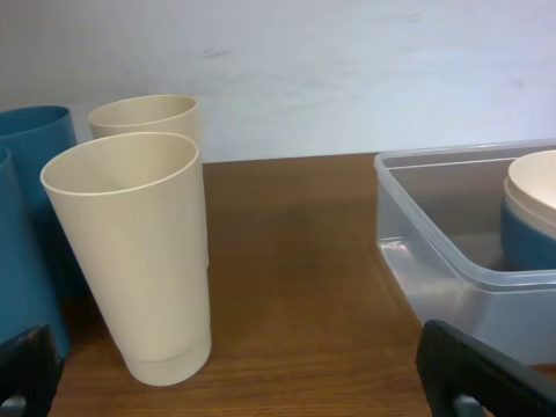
- Would the hand remain short of the blue bowl at (535,253) following a 100 mm forward move along its axis?
A. Yes
B. No
- A
- In this wrist-cam shot, is the blue bowl at (535,253) on the left or the right side of the fingers?
A. left
B. right
- B
